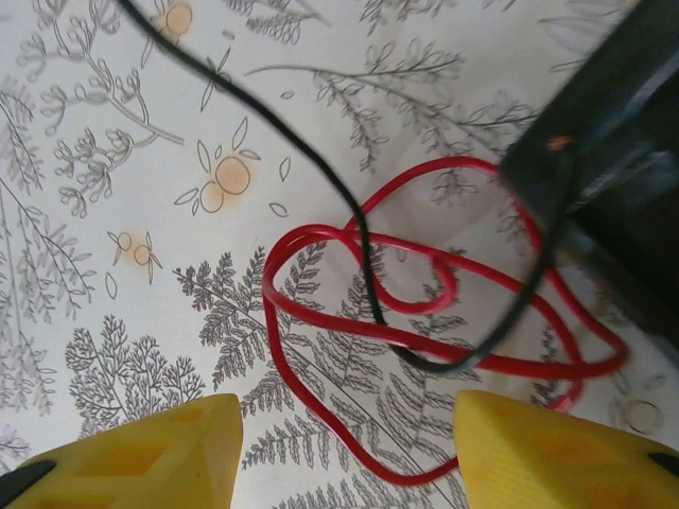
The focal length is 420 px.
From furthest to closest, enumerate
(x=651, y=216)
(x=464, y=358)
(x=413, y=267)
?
(x=413, y=267) > (x=464, y=358) > (x=651, y=216)

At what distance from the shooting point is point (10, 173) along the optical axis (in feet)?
0.53

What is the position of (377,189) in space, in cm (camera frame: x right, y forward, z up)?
(1.0, 11.5, 1.8)

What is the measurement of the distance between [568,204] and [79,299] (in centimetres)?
15.8

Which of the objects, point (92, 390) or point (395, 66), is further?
point (92, 390)

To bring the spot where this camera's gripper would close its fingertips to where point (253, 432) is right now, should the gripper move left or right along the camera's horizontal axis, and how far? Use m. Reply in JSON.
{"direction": "left", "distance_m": 0.029}

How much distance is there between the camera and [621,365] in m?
0.10

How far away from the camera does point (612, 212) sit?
0.07 metres

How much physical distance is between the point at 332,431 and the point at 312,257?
4.9 centimetres

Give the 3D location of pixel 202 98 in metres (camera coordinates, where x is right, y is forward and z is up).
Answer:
(-0.045, 0.133, 0.051)

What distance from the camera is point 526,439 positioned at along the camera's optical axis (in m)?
0.07

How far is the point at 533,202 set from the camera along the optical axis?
0.07 metres

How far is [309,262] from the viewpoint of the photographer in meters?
0.12

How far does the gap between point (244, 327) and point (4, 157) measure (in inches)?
4.93

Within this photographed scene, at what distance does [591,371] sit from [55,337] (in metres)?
0.17

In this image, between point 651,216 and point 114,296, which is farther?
point 114,296

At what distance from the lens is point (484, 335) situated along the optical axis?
0.11 m

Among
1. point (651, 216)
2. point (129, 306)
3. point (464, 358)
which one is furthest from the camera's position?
point (129, 306)

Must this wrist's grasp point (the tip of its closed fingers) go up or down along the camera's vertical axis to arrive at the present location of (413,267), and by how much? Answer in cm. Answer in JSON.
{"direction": "up", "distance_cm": 3.2}

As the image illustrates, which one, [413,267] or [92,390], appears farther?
[92,390]

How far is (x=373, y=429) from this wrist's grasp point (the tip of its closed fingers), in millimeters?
26

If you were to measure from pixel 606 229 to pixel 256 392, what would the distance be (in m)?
0.10

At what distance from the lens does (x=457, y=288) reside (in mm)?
108

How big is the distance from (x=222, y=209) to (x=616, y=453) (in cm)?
11.4

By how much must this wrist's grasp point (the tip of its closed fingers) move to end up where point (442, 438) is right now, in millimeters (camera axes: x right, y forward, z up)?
(25, 16, -13)

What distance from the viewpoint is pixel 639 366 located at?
9.5 centimetres

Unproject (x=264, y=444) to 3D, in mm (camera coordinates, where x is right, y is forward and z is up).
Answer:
(-24, 125, -58)
